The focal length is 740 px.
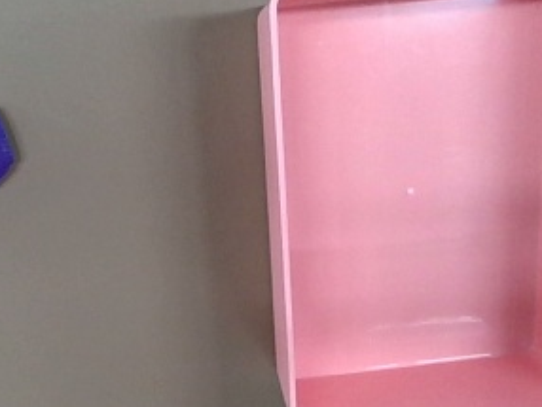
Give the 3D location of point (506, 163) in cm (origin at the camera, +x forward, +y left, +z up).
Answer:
(60.8, -18.0, 2.9)

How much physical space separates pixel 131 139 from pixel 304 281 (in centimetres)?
17.8

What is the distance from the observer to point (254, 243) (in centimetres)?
58.5

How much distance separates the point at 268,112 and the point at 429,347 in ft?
0.825

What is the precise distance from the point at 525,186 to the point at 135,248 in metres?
0.311

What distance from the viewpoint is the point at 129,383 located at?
59.3 centimetres

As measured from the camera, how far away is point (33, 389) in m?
0.578

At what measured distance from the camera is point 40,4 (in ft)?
1.702

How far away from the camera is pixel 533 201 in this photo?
2.031 feet

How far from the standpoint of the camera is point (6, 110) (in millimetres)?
530

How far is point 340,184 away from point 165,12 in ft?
0.607

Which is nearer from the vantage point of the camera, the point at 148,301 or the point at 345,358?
the point at 148,301

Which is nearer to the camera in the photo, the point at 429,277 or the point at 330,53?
the point at 330,53

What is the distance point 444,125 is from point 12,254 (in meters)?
0.348

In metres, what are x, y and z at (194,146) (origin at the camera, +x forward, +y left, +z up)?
(0.561, 0.059, 0.043)

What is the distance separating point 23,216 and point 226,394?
22.4 centimetres

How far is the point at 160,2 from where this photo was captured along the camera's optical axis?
53.4 centimetres

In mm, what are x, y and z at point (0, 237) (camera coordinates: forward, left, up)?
(548, 210, -26)

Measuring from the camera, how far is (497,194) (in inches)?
24.06

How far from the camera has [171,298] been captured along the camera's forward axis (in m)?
0.583
